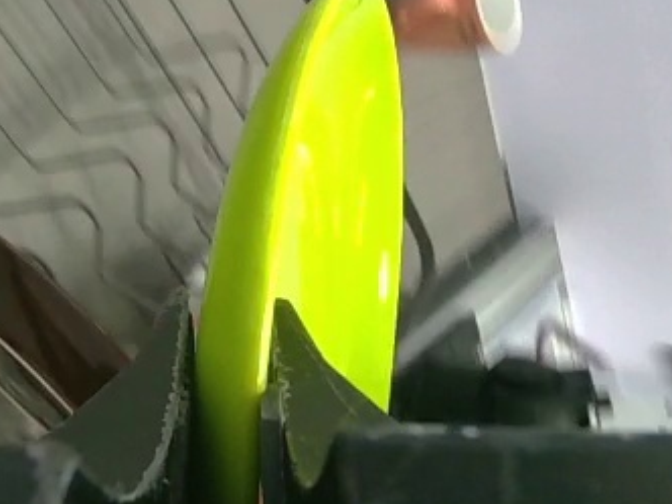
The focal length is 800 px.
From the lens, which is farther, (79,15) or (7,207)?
(79,15)

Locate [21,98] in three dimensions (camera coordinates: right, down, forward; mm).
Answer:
(-155, -76, 374)

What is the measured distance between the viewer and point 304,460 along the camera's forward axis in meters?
0.073

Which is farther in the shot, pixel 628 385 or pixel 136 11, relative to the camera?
pixel 628 385

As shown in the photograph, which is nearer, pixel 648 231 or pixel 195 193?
pixel 195 193

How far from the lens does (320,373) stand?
0.103 metres

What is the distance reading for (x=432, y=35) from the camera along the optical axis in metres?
0.609

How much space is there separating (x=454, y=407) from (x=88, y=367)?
388 mm

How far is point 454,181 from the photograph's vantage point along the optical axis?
0.711 m

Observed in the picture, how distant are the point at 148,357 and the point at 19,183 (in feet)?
0.983

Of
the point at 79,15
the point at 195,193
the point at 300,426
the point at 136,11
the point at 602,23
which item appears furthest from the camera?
the point at 602,23

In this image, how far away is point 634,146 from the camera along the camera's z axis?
2.608 ft

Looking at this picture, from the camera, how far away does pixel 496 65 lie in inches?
32.25

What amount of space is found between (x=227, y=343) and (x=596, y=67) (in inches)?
29.58

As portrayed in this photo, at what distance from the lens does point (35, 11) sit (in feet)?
1.250

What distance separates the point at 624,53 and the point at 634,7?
1.70 inches

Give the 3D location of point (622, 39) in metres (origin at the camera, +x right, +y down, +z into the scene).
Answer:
(0.264, -0.198, 0.757)

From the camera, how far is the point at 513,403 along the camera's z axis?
0.551 m

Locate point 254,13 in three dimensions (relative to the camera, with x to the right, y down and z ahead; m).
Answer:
(-0.054, -0.156, 0.511)

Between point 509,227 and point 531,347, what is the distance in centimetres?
12.1

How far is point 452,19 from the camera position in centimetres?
58.6

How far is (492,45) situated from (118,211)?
317 mm

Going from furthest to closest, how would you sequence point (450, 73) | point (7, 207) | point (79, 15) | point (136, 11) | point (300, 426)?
point (450, 73) > point (136, 11) > point (79, 15) > point (7, 207) > point (300, 426)
